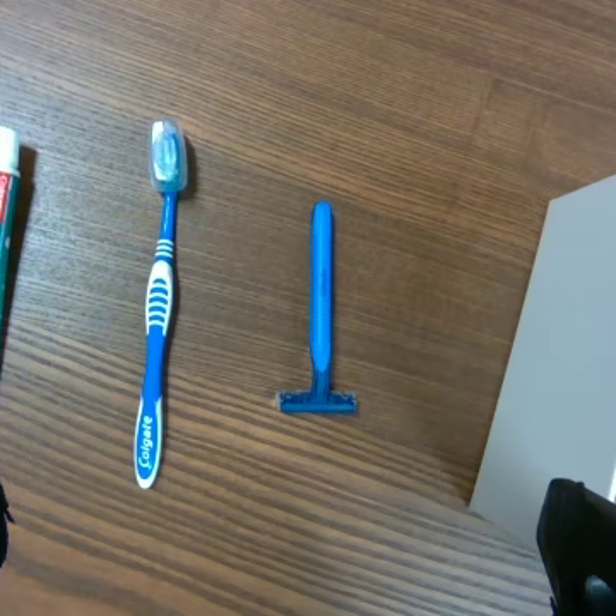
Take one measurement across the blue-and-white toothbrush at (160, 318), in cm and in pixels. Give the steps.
Real size: about 18.9 cm
Edge pixels: (151, 485), (171, 119)
Size in the image = sqrt((171 - 151)^2 + (485 - 119)^2) = 367 px
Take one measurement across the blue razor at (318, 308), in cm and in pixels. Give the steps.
Real size: about 11.1 cm
Edge pixels: (318, 204), (318, 413)
Size in the image = 413 - 204 = 209 px
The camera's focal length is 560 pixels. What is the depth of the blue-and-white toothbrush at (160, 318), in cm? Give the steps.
Depth = focal length * real size / size in the image = 560 * 18.9 / 367 = 28.8 cm
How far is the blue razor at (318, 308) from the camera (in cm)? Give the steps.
Depth = focal length * real size / size in the image = 560 * 11.1 / 209 = 29.7 cm
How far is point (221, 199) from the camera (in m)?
0.30
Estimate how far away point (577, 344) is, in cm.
25.8
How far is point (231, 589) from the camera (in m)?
0.29
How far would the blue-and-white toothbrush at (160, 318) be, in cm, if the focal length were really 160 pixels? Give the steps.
Depth = focal length * real size / size in the image = 160 * 18.9 / 367 = 8.2 cm
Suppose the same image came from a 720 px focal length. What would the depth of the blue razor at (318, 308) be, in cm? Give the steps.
Depth = focal length * real size / size in the image = 720 * 11.1 / 209 = 38.2 cm
